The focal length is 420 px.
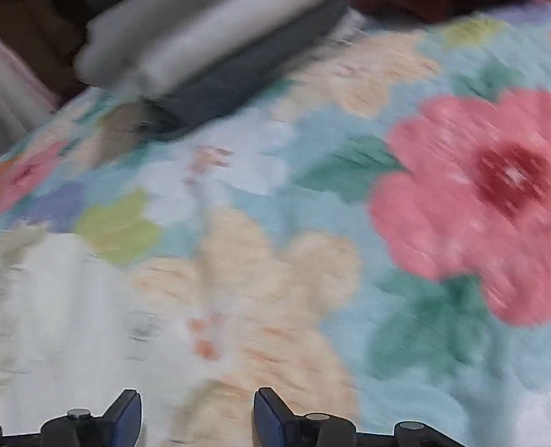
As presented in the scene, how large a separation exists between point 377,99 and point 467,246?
0.141 m

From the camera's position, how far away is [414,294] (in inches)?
7.06

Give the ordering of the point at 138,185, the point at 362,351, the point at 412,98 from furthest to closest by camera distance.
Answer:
1. the point at 138,185
2. the point at 412,98
3. the point at 362,351

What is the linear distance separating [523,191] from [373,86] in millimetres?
147

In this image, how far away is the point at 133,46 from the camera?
1.075ft

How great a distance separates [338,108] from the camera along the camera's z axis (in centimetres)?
30.1

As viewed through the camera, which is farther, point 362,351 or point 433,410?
point 362,351

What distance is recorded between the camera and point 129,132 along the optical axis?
43.3cm

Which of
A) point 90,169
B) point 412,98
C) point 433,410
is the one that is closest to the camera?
point 433,410

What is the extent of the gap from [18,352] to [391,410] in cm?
21.8

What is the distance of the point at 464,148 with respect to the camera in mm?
225

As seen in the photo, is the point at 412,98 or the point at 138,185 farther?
the point at 138,185

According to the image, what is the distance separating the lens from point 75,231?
1.072 feet

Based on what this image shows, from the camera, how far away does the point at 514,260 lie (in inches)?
6.65

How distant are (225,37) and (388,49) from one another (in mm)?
134

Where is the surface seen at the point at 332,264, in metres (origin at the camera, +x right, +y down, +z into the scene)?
(0.028, 0.019, 0.208)

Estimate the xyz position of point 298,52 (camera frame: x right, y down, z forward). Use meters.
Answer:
(0.026, -0.155, 0.368)

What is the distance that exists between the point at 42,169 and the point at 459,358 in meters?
0.516

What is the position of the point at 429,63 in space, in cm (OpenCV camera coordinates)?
(11.9, -12.3, 29.5)

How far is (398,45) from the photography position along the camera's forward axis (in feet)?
1.086

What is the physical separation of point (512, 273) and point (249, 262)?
0.435 ft

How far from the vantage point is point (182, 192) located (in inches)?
11.93

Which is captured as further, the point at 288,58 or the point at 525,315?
the point at 288,58
